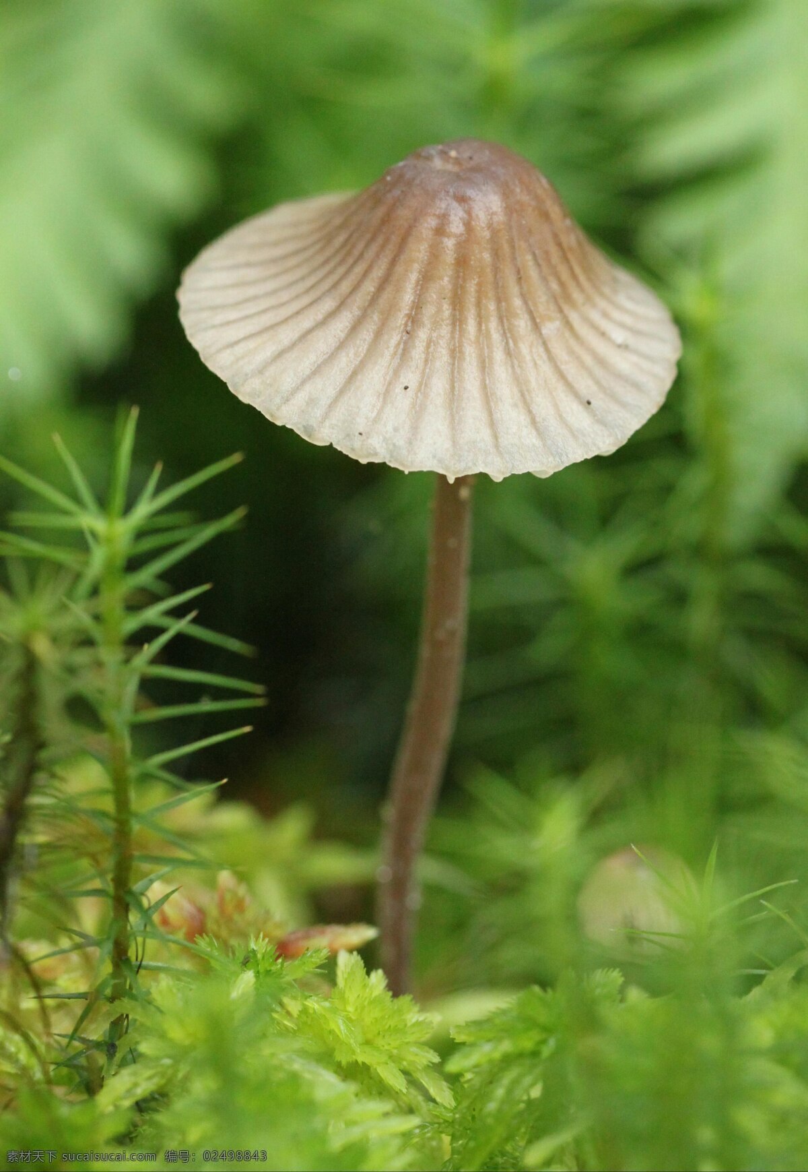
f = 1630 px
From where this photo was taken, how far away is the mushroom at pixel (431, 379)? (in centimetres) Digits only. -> 8.6
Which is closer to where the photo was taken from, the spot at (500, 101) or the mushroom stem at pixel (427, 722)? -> mushroom stem at pixel (427, 722)
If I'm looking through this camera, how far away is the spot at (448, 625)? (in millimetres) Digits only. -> 97
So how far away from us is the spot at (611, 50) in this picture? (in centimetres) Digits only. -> 13.3
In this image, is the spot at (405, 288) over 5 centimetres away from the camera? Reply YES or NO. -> YES
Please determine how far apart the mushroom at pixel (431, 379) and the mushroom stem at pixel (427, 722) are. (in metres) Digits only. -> 0.024
